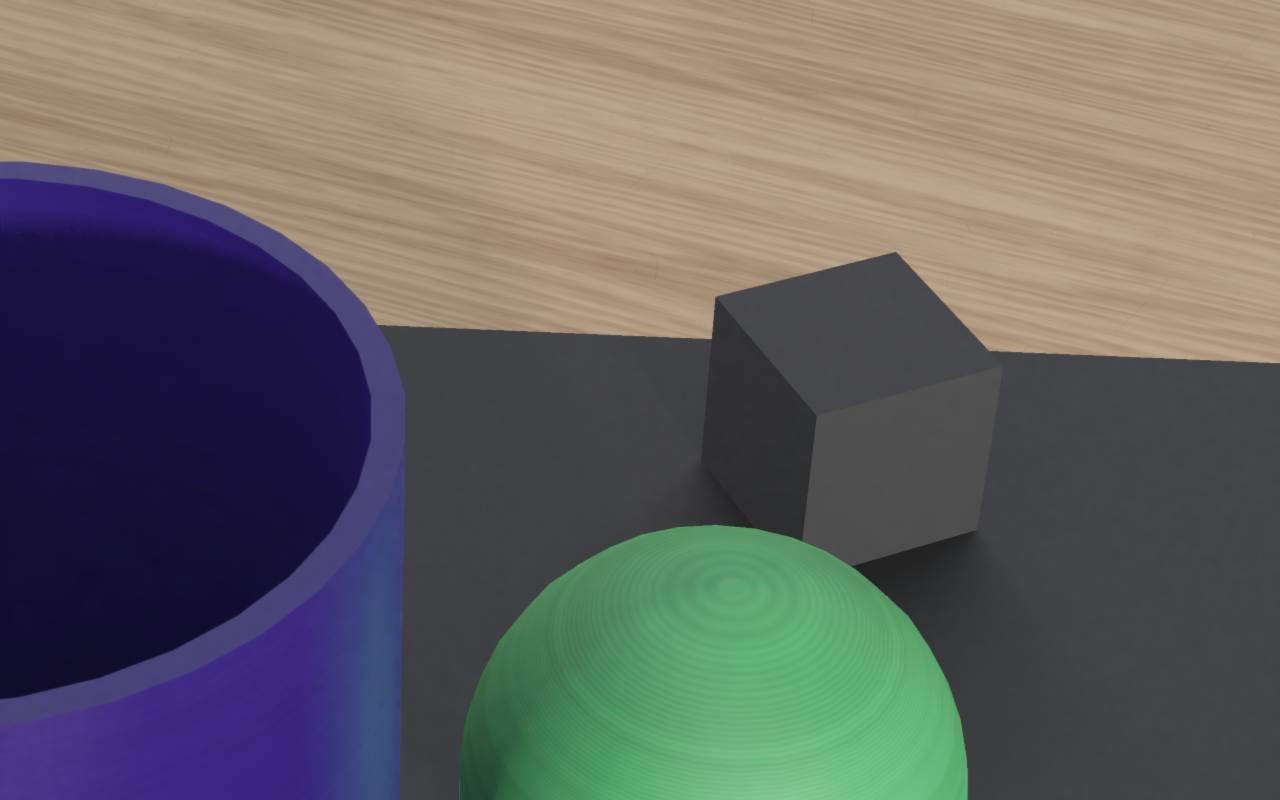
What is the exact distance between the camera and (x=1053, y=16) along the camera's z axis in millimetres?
1238

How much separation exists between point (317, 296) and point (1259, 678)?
172 millimetres

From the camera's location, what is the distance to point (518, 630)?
1.153 feet

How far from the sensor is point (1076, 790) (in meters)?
0.40

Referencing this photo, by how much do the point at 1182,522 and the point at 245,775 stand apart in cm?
20.9

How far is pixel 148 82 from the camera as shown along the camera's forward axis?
116.3 cm

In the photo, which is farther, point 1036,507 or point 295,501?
point 1036,507

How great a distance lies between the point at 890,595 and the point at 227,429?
0.14 metres

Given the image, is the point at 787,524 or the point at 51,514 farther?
the point at 787,524

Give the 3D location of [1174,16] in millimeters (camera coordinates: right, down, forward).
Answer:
(207, -149, 1243)

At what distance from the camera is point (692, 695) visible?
1.091 feet

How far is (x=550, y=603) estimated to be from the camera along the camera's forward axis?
35.0cm

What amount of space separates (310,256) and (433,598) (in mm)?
129

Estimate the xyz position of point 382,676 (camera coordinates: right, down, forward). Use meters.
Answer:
(-0.023, 0.025, 0.285)

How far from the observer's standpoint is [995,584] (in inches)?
17.00

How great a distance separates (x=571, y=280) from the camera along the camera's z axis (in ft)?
3.54

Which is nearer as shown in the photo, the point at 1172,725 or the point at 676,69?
the point at 1172,725

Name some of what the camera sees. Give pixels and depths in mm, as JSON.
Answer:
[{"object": "block", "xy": [850, 410], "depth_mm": 415}]
